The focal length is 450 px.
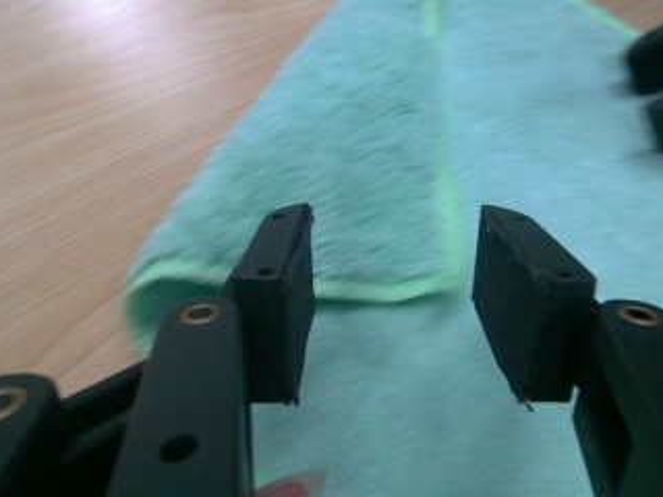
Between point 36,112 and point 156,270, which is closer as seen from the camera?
point 156,270

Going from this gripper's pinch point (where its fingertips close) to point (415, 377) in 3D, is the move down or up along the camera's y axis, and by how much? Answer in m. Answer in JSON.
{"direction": "down", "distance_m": 0.042}

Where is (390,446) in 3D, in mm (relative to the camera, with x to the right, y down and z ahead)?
(16, 53, 120)

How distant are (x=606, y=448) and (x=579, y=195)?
120 mm

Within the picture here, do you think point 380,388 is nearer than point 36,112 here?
Yes

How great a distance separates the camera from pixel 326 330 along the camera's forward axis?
5.40 inches

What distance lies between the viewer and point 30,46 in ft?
0.679

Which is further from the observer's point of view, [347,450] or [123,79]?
[123,79]

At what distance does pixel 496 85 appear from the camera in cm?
19.0

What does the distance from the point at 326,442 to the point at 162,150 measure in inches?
4.77

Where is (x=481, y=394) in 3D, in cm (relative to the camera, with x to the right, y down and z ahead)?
(4.3, 4.2, 12.6)

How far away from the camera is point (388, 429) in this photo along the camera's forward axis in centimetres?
12.2

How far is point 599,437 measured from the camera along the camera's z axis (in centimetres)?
6.5

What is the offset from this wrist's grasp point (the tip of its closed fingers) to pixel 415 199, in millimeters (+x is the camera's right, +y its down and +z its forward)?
(17, -13, 54)

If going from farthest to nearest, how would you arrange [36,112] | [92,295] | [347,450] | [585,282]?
[36,112], [92,295], [347,450], [585,282]

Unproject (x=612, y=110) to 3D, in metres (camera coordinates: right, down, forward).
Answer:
(0.120, -0.059, 0.182)

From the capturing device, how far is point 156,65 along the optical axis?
7.87 inches

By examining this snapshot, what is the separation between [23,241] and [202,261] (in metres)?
0.062

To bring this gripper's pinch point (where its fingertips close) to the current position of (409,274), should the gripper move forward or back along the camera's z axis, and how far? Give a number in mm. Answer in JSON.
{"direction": "forward", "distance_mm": 39}

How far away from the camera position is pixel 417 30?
8.30 inches

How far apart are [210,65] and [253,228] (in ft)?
0.293

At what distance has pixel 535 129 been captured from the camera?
0.178m

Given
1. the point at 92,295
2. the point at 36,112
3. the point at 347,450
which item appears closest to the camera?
the point at 347,450

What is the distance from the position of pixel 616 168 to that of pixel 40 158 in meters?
0.218

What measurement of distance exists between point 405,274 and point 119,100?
0.447 ft

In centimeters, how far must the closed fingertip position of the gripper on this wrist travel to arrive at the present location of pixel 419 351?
4.6

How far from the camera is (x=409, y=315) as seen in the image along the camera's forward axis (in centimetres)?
13.9
